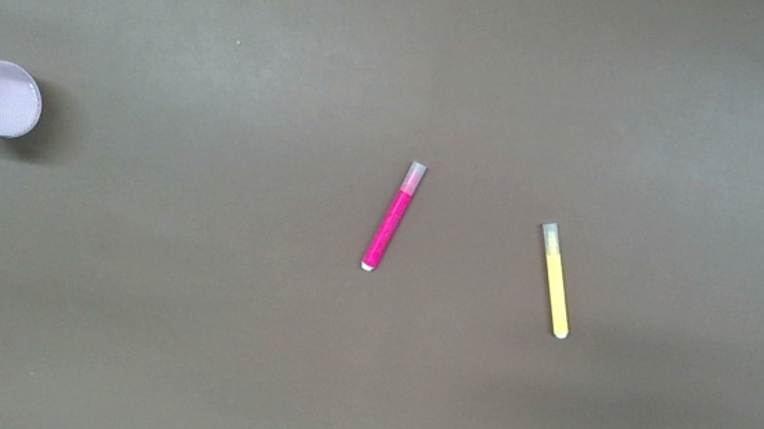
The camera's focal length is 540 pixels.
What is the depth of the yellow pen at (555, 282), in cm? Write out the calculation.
True size ≈ 13.4 cm
Edge pixels: (550, 223), (561, 338)
Size in pixels = sqrt((561 - 550)^2 + (338 - 223)^2) = 116 px
Distance from the camera = focal length * true size / size in pixels = 540 * 13.4 / 116 = 62.4 cm
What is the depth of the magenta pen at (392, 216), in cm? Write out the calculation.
True size ≈ 13.3 cm
Edge pixels: (365, 269), (420, 163)
Size in pixels = sqrt((420 - 365)^2 + (269 - 163)^2) = 119 px
Distance from the camera = focal length * true size / size in pixels = 540 * 13.3 / 119 = 60.4 cm
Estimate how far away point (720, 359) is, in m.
0.620
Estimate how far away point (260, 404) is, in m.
0.644
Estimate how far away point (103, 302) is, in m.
0.628
